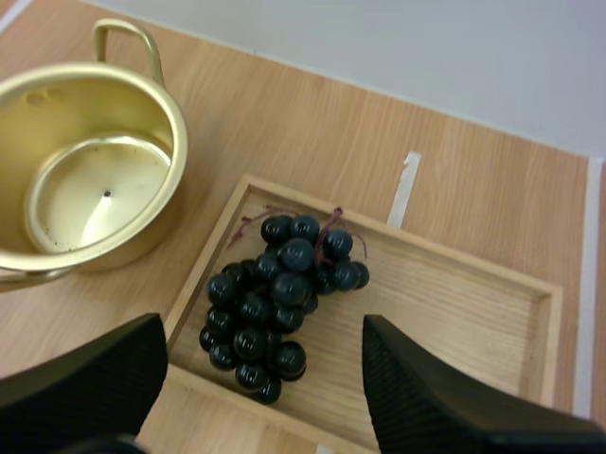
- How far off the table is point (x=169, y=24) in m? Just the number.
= 0.000
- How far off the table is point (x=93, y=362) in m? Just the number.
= 0.198
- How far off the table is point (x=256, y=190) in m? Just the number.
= 0.017
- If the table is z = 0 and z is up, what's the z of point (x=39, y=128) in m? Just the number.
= 0.038
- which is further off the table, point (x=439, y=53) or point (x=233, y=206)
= point (x=439, y=53)
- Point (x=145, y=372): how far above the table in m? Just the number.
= 0.171
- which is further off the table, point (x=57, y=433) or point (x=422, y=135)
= point (x=57, y=433)
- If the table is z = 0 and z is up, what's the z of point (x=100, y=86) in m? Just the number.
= 0.057
